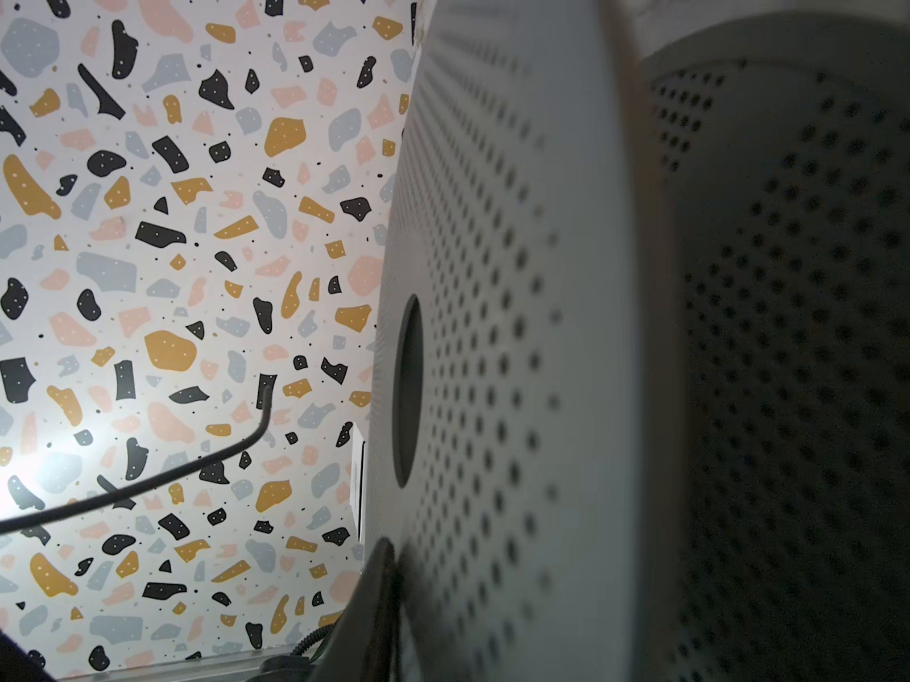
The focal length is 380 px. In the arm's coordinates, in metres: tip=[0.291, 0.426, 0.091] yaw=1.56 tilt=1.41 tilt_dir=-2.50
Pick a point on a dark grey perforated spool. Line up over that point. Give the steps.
Dark grey perforated spool: pixel (814, 117)
Going straight down, the gripper lands at: (636, 550)
Gap right in the image ≈ 0.072 m
Gap up in the image ≈ 0.078 m
Image right, in the arm's axes = (cos(yaw), sin(yaw)) = (cos(1.56), sin(1.56)) = (0.011, 1.000)
Image up, in the arm's axes = (-sin(yaw), cos(yaw)) = (-1.000, 0.011)
Move = gap right × image right + gap up × image up = 0.072 × (0.011, 1.000) + 0.078 × (-1.000, 0.011) = (-0.077, 0.073) m
Goal = tip + move = (0.291, 0.426) + (-0.077, 0.073) = (0.214, 0.499) m
Distance to move = √((-0.077)² + 0.073²) = 0.106 m
Lined up already (within 0.02 m)? 0.106 ≥ 0.02, so no
